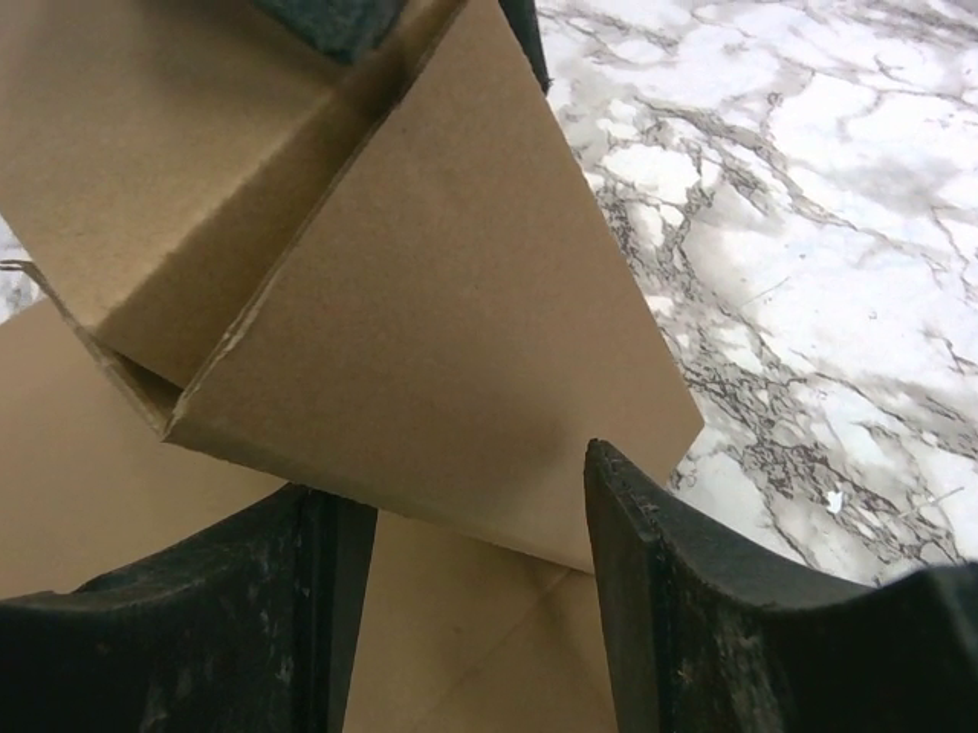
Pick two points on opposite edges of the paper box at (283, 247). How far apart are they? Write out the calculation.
Actual size ≈ 6.6 cm
Opposite edges: (106, 362), (537, 83)
Apparent size = sqrt((537 - 106)^2 + (362 - 83)^2) = 513 px
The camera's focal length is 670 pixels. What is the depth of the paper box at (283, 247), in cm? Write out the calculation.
Depth = focal length * actual size / apparent size = 670 * 6.6 / 513 = 8.6 cm
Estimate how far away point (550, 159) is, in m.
0.104
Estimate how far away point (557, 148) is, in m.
0.104
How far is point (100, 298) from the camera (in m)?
0.067
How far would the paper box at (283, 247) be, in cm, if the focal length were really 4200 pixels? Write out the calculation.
Depth = focal length * actual size / apparent size = 4200 * 6.6 / 513 = 54.0 cm
